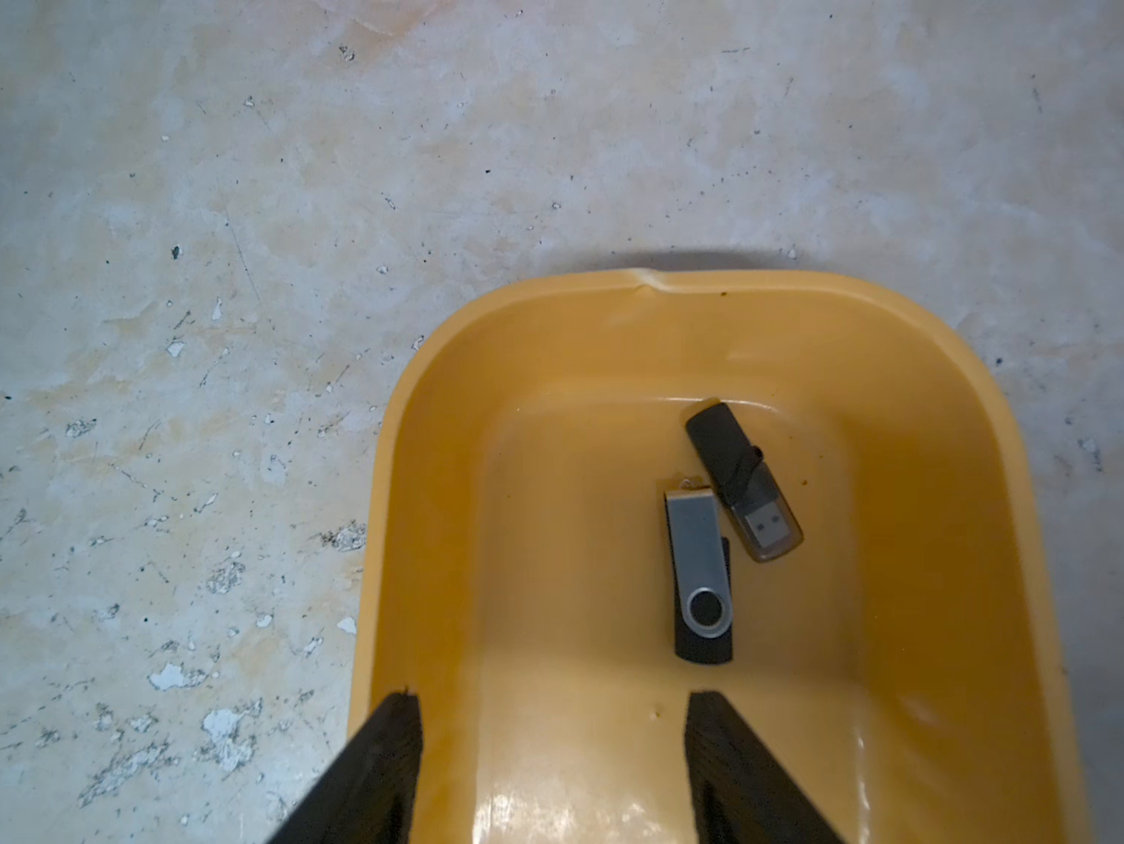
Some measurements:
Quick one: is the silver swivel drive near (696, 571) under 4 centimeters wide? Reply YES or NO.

YES

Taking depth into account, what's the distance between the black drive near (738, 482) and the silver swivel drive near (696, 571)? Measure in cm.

approx 3.3 centimeters

